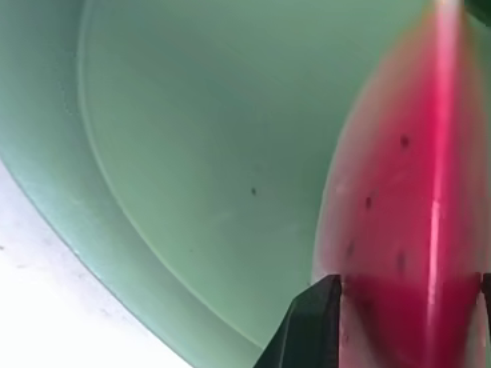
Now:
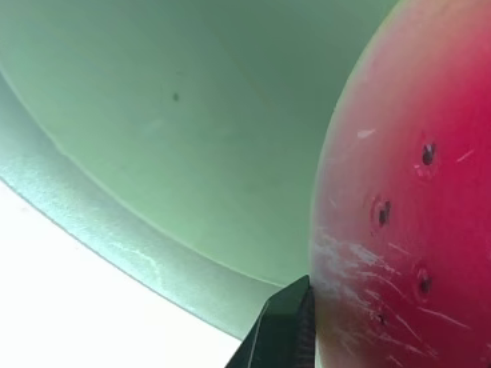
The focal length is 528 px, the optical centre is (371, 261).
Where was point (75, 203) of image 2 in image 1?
[131, 272]
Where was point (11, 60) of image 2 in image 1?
[98, 135]
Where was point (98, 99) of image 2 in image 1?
[174, 180]
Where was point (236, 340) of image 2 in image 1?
out of view
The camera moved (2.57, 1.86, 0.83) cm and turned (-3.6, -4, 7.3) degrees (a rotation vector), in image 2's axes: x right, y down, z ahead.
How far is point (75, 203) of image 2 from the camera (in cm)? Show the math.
Match in image 1: (131, 272)
Lens distortion: small
Without the rotation = (131, 272) rotated by (3.6, 4, -7.3) degrees = (175, 266)
Parallax in x = 175 − 75 = 100 px
Pixels from centre = 175 − 371 = -196 px
Depth = (focal length × move right − pixels from centre × move ahead) ÷ parallax = (528 × 2.57 − (-196) × 0.83) ÷ 100 = (1356.96 − (-162.68)) ÷ 100 = 1519.64 ÷ 100 = 15.2 cm
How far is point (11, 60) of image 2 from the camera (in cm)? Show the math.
Match in image 1: (98, 135)
Lens distortion: too large to triangulate
Estimated depth ≈ 13.6 cm
